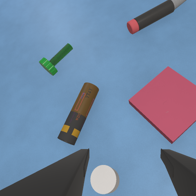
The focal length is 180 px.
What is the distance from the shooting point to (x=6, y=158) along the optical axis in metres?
0.19

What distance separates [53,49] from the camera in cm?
25.3

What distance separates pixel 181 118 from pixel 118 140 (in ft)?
0.21

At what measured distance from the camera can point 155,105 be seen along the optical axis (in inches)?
6.63

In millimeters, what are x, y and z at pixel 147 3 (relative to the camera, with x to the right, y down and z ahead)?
(71, -135, 248)

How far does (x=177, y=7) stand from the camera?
22.2 cm

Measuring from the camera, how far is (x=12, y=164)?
7.40 inches

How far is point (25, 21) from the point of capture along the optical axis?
0.30 metres

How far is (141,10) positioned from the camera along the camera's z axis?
245mm

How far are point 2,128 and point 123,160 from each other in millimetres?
147

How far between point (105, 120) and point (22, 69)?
0.15m

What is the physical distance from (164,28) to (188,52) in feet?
0.15

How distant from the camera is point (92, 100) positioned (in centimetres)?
18.6

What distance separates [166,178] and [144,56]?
13.3cm

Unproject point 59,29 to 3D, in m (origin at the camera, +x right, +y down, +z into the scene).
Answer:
(-0.058, -0.104, 0.269)

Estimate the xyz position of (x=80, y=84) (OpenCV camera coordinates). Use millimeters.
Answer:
(-21, -17, 213)

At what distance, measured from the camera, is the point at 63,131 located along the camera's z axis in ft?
0.56
